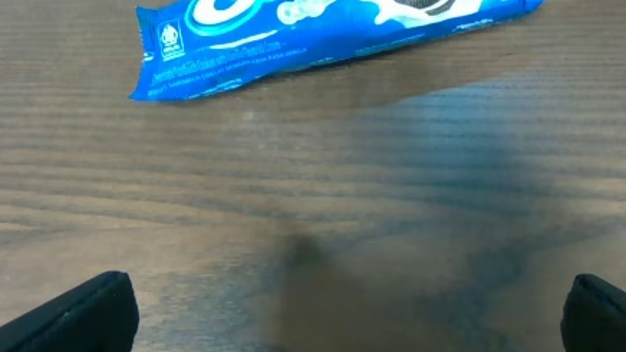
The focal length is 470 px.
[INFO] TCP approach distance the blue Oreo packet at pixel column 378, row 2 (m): 0.13
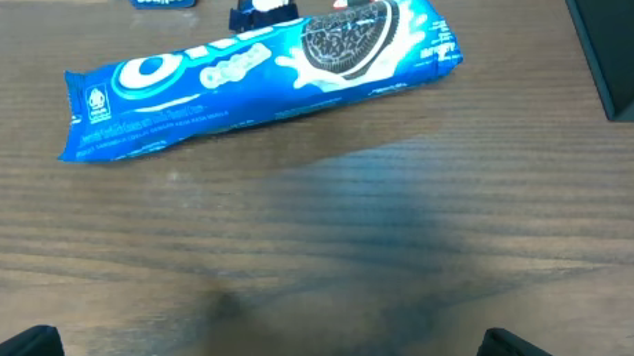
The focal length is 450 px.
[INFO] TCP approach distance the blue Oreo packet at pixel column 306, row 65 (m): 0.13
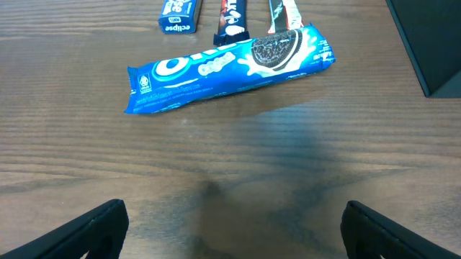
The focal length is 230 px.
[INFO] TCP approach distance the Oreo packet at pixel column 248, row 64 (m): 0.13
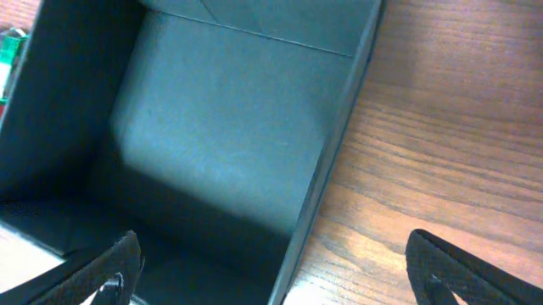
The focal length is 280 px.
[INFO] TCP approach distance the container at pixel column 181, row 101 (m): 0.15
